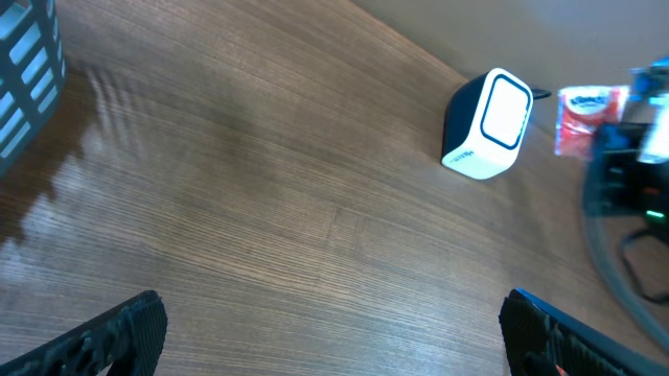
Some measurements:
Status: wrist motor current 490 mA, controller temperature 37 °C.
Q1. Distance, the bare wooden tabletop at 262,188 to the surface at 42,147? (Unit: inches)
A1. 7.0 inches

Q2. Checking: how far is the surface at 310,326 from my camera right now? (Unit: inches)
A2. 13.0 inches

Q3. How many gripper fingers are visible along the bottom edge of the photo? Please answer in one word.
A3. Two

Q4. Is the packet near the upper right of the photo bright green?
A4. No, the packet is red.

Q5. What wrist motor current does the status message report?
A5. 490 mA

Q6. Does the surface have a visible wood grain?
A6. Yes, a wood grain is visible across the surface.

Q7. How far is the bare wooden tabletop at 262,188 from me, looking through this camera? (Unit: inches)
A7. 13.4 inches

